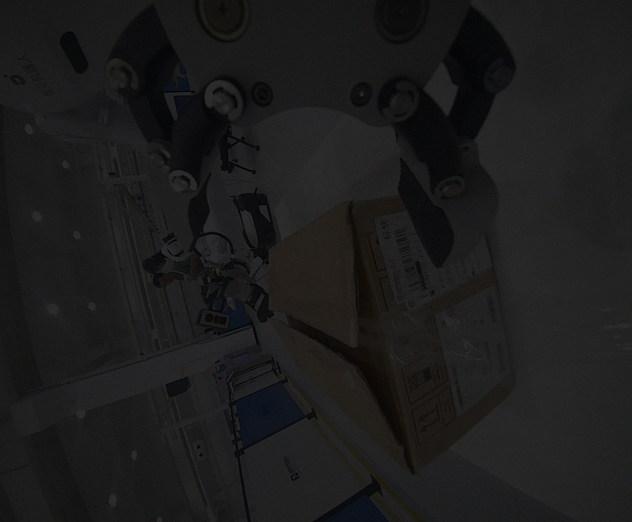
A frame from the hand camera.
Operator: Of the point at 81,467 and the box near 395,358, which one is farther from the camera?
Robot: Farther: the point at 81,467
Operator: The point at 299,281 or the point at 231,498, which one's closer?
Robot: I'd say the point at 299,281.
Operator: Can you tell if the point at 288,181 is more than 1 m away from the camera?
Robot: yes
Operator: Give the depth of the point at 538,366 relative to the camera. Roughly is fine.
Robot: It's about 0.2 m away.
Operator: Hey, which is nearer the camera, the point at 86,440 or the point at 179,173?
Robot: The point at 179,173 is closer.
